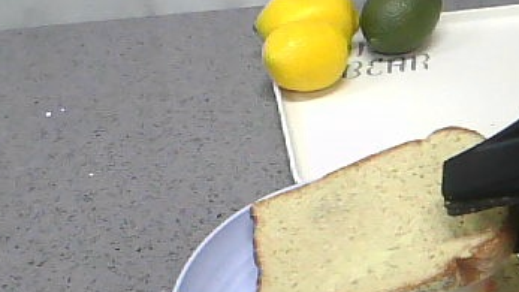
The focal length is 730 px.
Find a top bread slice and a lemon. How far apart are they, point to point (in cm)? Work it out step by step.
Top bread slice: pixel (359, 246), depth ≈ 36.1 cm
Lemon: pixel (307, 51), depth ≈ 57.5 cm
Gap across the image ≈ 14.5 cm
Depth gap = 57.5 - 36.1 = 21.4 cm
Total distance = √(gap across the image² + depth gap²) = √(14.5² + 21.4²) = 25.8 cm
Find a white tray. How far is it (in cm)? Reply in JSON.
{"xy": [489, 62], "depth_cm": 64.3}
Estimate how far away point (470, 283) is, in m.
0.346
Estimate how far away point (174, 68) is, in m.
0.661
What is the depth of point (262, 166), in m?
0.533
